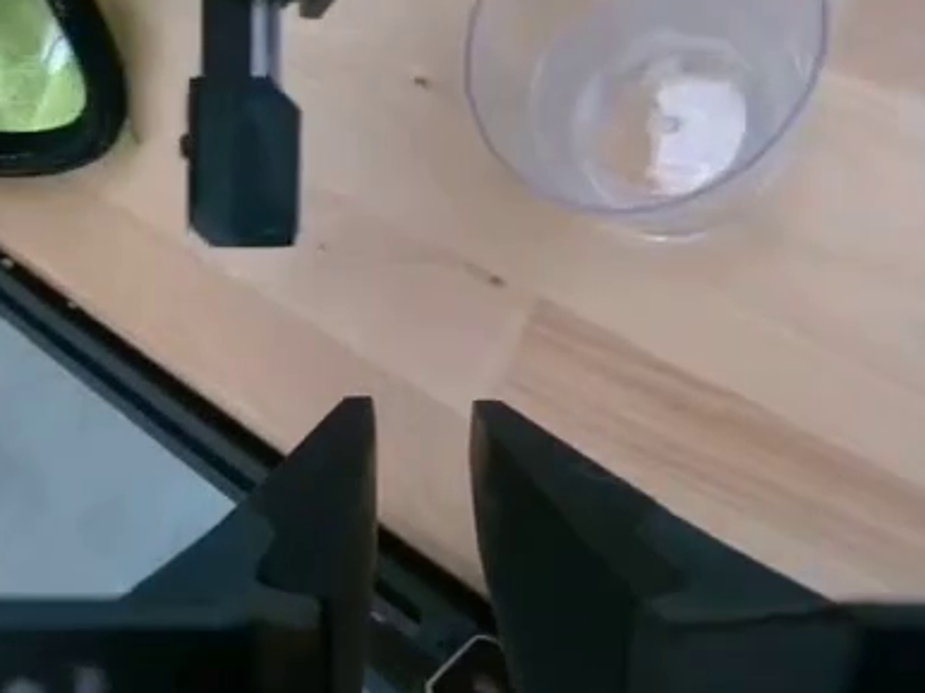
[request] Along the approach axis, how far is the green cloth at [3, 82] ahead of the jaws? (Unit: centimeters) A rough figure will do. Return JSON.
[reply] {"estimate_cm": 27}
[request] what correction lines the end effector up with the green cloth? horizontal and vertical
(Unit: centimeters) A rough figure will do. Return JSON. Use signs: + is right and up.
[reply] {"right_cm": -18, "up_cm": 2}
